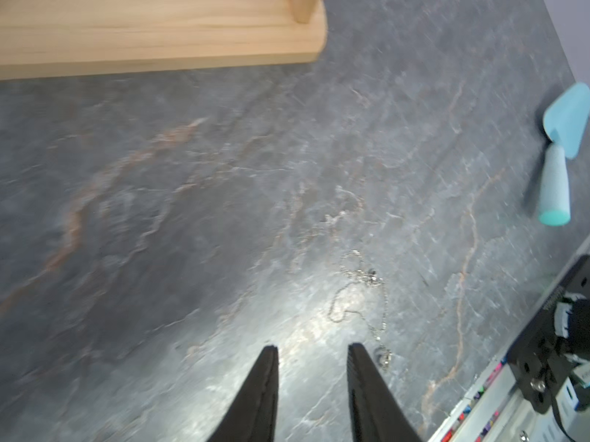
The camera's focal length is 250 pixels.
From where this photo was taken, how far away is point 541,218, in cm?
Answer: 25.9 cm
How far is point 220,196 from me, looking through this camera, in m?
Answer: 0.177 m
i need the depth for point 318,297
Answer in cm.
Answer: 19.1 cm
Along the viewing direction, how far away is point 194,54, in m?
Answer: 0.170 m
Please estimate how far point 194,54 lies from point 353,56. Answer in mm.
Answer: 137 mm
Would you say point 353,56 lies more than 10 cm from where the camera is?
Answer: yes
